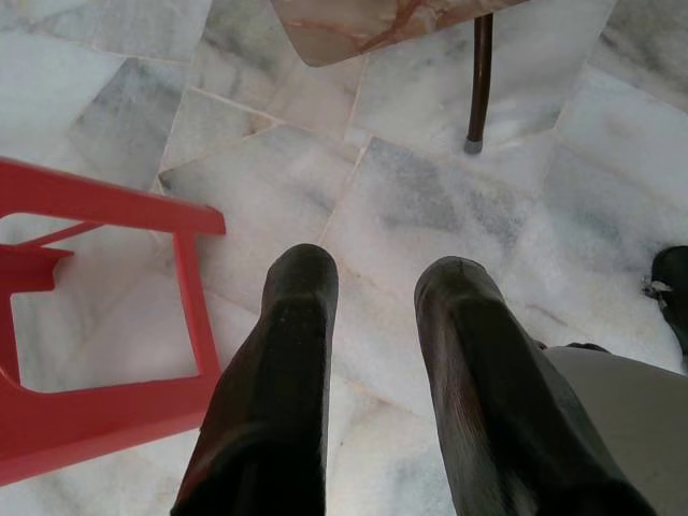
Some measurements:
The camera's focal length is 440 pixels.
**From where this photo was taken, how far away is the marble floor near 430,204 (millimetres)?**
654 mm

**For this image, determine the depth of point 445,446. Use millimetres.**
85 mm

